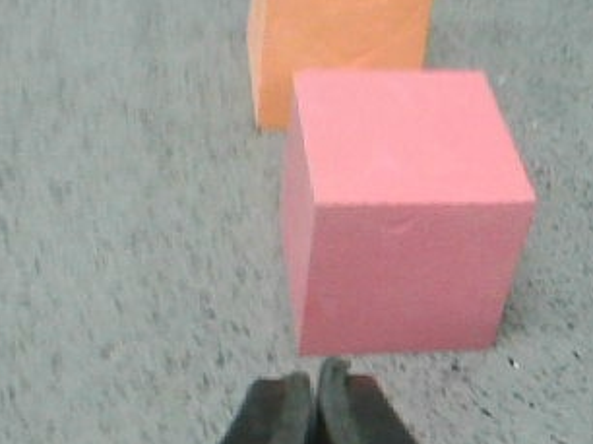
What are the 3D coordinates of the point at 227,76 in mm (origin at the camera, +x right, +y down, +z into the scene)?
(-28, -58, 382)

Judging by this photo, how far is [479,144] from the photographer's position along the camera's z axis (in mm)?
260

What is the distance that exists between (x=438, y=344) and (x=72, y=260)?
0.12m

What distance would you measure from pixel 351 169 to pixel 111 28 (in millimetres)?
191

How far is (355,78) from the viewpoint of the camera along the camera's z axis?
27.9 centimetres

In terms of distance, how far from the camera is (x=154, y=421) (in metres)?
0.26

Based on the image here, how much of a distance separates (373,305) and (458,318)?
0.03 meters

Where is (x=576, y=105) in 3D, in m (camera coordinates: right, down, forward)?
(0.113, -0.047, 0.383)

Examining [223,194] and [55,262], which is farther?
[223,194]

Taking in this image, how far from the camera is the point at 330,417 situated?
0.11 metres

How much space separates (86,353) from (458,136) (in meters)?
0.12

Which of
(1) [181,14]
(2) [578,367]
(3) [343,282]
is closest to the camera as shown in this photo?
(3) [343,282]

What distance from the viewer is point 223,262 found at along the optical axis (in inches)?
11.97

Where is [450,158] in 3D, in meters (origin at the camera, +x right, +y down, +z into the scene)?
(0.041, -0.017, 0.255)

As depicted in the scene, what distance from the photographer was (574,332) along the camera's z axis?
292 mm

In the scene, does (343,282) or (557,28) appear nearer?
(343,282)

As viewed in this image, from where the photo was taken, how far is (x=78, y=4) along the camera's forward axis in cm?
41.3

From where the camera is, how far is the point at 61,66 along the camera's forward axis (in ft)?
1.24

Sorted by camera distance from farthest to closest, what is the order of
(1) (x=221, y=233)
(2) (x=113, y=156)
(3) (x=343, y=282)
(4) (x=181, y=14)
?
(4) (x=181, y=14) > (2) (x=113, y=156) > (1) (x=221, y=233) > (3) (x=343, y=282)

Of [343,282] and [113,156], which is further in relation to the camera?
[113,156]

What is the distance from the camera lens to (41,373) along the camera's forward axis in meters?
0.27

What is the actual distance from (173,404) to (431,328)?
3.02 inches
